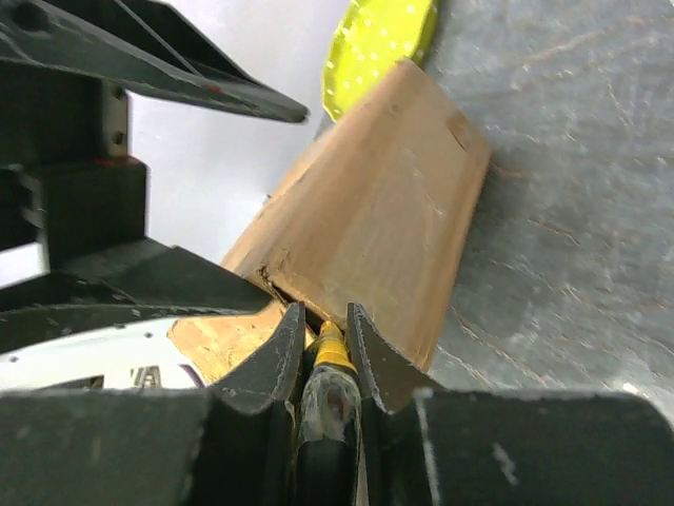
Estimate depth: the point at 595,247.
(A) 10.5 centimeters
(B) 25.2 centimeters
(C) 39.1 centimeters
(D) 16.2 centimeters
B

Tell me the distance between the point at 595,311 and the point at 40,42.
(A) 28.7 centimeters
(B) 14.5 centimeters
A

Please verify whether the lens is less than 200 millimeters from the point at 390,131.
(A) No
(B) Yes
A

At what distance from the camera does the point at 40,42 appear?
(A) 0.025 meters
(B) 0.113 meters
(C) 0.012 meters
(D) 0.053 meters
B

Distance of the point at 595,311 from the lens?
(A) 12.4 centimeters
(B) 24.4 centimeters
B

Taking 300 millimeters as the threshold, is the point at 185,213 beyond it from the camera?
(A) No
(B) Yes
B

